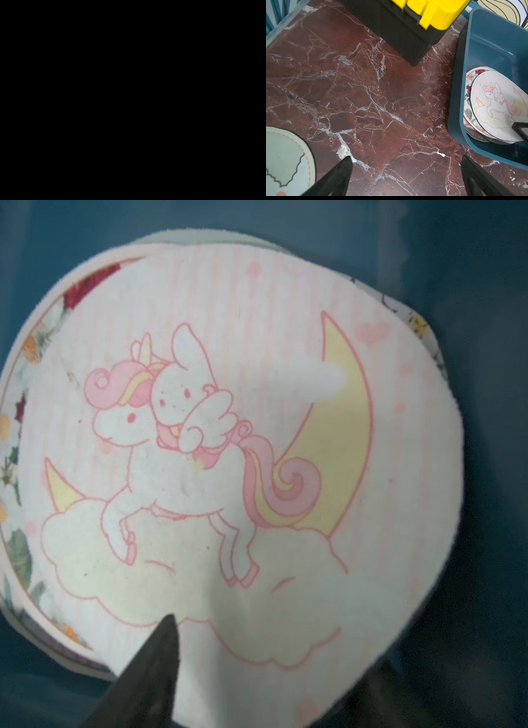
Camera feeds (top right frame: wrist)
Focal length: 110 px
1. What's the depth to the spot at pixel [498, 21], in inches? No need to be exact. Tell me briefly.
In camera coordinates, the spot at pixel [498, 21] has a depth of 11 inches.
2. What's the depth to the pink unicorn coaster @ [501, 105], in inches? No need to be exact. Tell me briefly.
In camera coordinates, the pink unicorn coaster @ [501, 105] has a depth of 10 inches.
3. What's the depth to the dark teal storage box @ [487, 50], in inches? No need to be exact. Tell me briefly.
In camera coordinates, the dark teal storage box @ [487, 50] has a depth of 13 inches.
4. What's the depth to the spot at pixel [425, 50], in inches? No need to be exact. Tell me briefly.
In camera coordinates, the spot at pixel [425, 50] has a depth of 9 inches.
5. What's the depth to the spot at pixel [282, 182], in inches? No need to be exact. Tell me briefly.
In camera coordinates, the spot at pixel [282, 182] has a depth of 8 inches.
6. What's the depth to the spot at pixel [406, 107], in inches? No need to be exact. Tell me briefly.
In camera coordinates, the spot at pixel [406, 107] has a depth of 10 inches.
